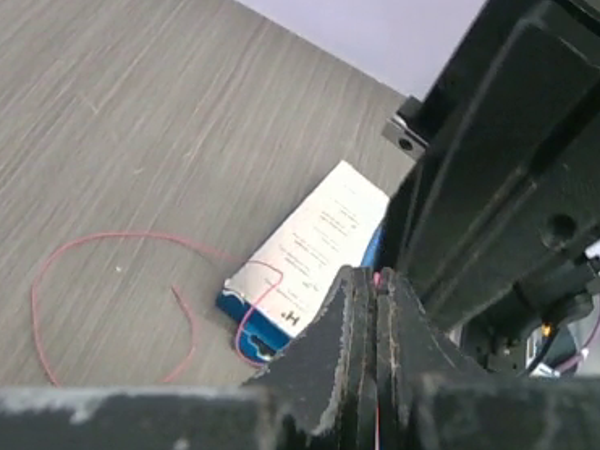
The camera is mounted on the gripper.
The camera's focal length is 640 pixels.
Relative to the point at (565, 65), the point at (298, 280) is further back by 0.383 m.
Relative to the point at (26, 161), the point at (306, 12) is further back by 0.242 m.
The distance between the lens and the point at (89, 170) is 0.546 m.
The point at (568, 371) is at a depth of 0.623 m.
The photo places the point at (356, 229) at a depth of 0.570 m.
